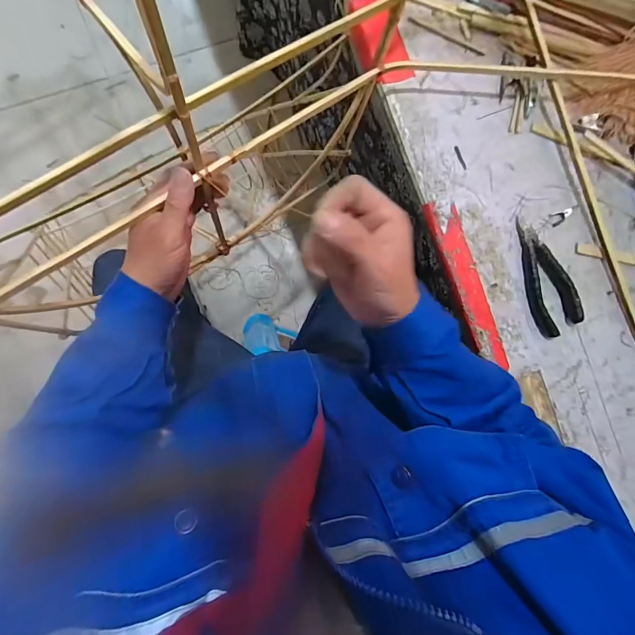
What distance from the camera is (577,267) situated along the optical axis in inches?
19.32

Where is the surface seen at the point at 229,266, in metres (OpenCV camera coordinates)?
(-0.285, -0.163, 1.175)

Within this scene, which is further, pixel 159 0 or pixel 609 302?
pixel 159 0

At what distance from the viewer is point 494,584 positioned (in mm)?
215

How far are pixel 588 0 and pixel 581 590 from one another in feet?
2.151

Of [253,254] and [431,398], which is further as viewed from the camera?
[253,254]

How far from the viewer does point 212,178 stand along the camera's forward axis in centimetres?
35.8

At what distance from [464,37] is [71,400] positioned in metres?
0.607

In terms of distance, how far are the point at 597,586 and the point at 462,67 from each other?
1.762 ft

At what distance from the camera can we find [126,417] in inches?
12.96

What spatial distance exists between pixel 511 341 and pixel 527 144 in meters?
0.261

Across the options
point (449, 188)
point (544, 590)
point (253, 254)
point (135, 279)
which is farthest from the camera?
point (253, 254)

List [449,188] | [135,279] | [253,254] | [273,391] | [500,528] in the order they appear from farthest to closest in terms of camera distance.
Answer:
[253,254]
[449,188]
[273,391]
[135,279]
[500,528]

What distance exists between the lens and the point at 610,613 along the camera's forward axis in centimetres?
18.7

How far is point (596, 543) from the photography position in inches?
8.37

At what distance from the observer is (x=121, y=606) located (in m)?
0.206

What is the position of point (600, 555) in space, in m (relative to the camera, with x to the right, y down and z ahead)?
(0.161, 0.136, 0.208)

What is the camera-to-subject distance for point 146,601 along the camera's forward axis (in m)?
0.210

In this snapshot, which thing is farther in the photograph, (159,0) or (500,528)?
(159,0)

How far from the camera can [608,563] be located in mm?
205

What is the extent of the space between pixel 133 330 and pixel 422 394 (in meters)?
0.282

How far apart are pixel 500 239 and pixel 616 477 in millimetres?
361

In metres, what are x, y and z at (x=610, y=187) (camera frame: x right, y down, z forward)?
(0.384, -0.170, 0.479)
